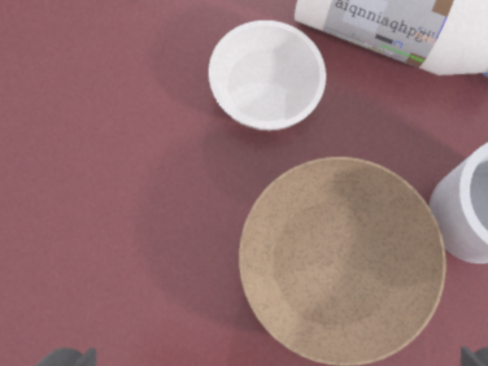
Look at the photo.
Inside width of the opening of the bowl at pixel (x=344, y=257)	87 mm
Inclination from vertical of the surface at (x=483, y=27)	57°
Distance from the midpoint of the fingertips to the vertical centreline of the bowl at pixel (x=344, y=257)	55 mm
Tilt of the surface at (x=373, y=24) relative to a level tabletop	65°
